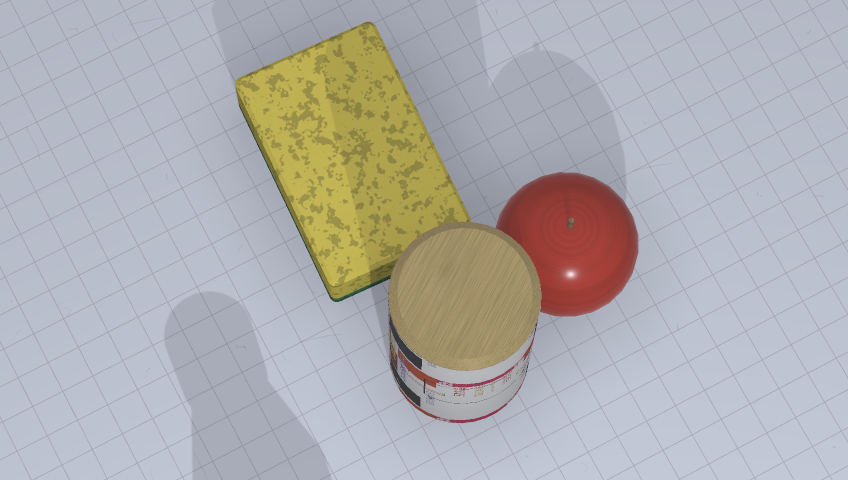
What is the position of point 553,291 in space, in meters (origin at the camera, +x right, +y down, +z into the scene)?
(0.059, 0.024, 1.180)

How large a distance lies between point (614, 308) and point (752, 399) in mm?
78

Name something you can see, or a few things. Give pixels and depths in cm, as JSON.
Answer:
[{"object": "sponge", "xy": [349, 156], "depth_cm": 121.3}]

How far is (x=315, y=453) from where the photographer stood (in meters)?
1.21

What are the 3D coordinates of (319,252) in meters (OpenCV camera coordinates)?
(-0.049, 0.006, 1.201)

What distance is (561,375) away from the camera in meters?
1.22

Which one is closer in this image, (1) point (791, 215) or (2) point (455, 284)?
(2) point (455, 284)

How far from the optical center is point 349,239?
1203 mm

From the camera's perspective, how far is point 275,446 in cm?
121.0

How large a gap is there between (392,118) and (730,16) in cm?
18.1

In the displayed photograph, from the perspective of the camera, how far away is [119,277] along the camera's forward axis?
123.2 cm

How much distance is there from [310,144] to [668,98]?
18.0 cm

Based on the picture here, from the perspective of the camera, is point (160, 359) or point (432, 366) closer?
point (432, 366)

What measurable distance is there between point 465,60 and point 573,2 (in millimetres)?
61

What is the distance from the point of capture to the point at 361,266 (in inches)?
47.21

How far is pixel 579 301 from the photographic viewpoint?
3.886ft

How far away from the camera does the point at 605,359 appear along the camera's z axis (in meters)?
1.22

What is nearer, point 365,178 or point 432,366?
point 432,366
